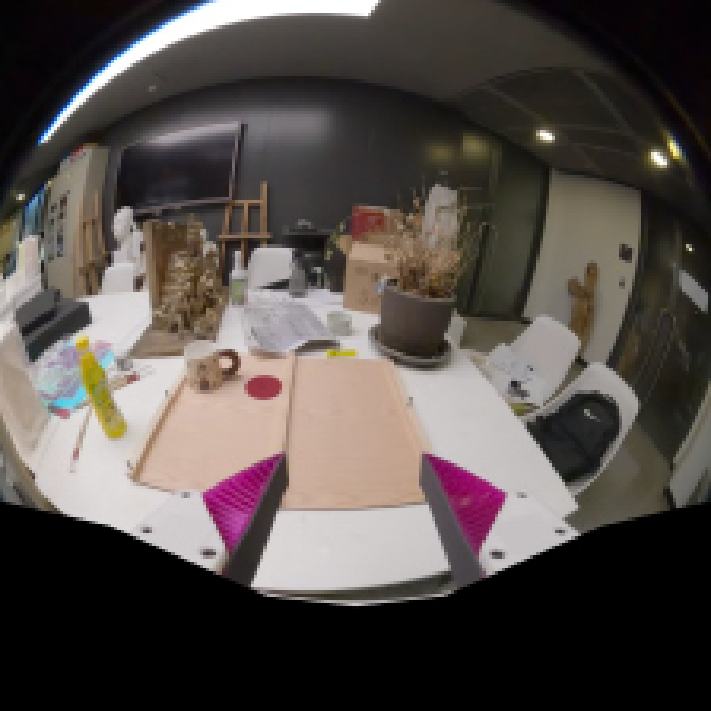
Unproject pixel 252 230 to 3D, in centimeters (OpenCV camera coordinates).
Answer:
(-100.1, -120.3, 236.3)

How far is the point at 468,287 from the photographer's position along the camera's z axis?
10.974ft

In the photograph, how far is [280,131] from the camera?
1.915 metres

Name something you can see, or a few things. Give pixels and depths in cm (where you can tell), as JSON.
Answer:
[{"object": "tan mat", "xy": [353, 430], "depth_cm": 55.4}, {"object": "dried bouquet", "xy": [426, 252], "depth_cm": 81.0}, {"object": "potted plant", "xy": [417, 303], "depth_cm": 73.2}, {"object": "yellow bottle", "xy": [103, 392]}, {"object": "white table", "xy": [350, 547], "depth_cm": 33.3}, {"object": "dark container", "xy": [296, 284], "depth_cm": 118.1}]

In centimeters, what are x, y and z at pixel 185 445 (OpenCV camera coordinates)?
(-32.6, 17.5, 43.7)

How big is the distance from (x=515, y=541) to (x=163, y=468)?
1.741 feet

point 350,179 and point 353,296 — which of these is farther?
point 350,179

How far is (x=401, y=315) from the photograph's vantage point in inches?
30.20

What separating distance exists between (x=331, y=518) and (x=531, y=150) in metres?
4.387

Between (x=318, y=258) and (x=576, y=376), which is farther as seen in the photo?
(x=576, y=376)

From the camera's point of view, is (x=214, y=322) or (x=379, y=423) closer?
(x=379, y=423)

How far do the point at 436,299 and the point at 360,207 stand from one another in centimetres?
172.8

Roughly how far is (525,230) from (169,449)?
168.47 inches

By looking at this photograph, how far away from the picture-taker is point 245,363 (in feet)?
2.347

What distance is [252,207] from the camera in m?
2.253

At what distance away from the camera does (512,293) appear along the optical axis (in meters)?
3.550

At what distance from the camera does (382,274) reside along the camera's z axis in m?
1.055

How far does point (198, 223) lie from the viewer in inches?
30.54
